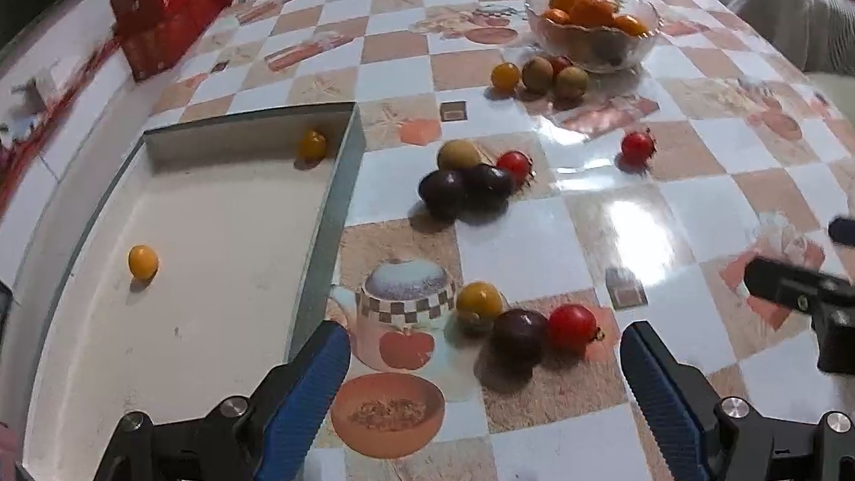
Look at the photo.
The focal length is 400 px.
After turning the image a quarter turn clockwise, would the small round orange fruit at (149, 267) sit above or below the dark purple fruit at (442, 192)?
Above
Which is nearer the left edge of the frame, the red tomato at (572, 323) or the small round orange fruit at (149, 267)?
The small round orange fruit
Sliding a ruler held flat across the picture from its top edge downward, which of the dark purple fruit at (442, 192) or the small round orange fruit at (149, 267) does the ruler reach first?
The dark purple fruit
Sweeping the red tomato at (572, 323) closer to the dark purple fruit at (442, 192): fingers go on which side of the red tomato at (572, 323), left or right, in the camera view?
Right
